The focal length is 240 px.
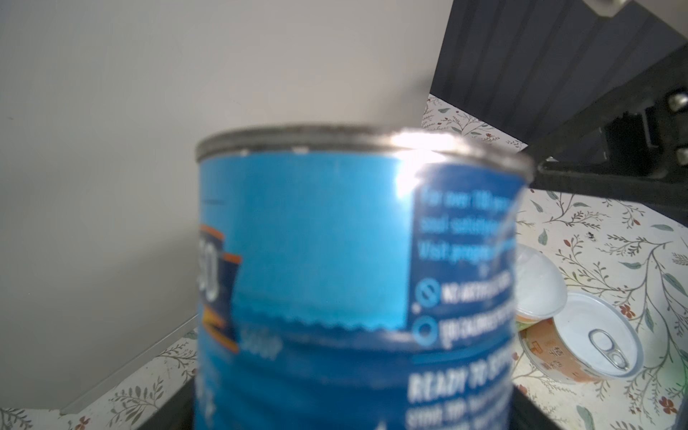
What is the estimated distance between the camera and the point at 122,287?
204mm

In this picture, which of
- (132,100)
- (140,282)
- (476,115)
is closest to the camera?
(132,100)

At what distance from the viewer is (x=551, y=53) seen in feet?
1.512

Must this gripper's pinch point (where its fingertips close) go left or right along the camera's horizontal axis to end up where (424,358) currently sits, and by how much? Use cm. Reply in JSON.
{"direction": "right", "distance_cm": 1.7}

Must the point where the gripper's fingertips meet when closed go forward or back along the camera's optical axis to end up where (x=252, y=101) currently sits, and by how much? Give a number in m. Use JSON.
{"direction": "forward", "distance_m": 0.093}

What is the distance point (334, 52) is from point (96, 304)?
28.0cm

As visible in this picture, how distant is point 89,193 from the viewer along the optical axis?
0.152 meters

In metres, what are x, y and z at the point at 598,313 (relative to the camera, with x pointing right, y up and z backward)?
(0.265, -0.095, -0.252)

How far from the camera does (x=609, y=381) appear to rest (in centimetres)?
26.5

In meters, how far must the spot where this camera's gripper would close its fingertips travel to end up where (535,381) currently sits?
0.297

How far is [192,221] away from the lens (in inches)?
8.37

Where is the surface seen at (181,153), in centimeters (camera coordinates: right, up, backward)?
(-11.8, 4.1, -17.4)

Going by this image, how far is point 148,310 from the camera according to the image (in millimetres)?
237

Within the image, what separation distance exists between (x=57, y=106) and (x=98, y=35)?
4.0 centimetres

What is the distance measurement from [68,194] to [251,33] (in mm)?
146

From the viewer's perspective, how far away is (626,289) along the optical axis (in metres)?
0.322

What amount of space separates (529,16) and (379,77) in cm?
42.9

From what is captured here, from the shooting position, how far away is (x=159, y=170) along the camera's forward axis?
0.560 ft

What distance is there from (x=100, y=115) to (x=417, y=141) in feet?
0.588

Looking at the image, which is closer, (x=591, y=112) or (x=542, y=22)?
(x=591, y=112)

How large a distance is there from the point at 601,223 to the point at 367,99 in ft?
1.379

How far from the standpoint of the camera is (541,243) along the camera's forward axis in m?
0.364

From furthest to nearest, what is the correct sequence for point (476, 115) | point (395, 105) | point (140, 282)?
point (476, 115)
point (395, 105)
point (140, 282)

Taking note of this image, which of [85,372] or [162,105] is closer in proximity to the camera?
[162,105]

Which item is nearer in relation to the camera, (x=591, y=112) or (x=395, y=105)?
(x=591, y=112)

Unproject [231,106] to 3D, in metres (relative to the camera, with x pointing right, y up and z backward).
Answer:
(-0.084, 0.075, -0.178)

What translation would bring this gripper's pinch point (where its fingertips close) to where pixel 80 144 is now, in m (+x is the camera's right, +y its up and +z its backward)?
(-0.149, 0.088, -0.042)
